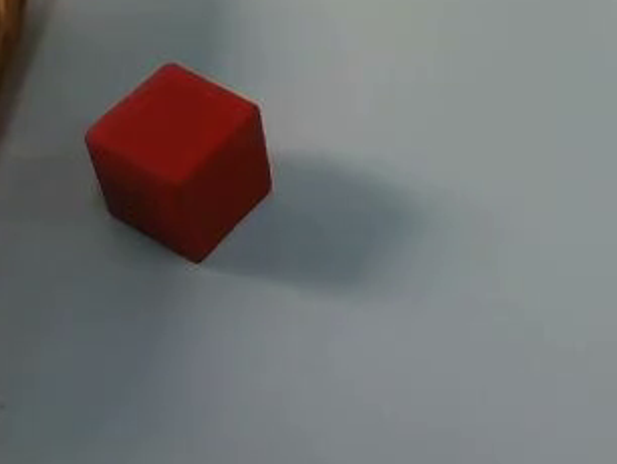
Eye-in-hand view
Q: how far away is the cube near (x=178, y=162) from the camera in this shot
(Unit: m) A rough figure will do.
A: 0.47m.
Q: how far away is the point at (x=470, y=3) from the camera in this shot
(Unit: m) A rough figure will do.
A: It's about 0.59m away.
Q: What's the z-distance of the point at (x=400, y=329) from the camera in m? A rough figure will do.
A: Depth: 0.47m.
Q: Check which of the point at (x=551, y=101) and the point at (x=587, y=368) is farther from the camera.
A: The more distant is the point at (x=551, y=101).
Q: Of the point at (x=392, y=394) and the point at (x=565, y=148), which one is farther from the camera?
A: The point at (x=565, y=148) is the more distant one.
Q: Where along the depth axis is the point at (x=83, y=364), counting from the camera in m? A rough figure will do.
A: It's 0.48m away.
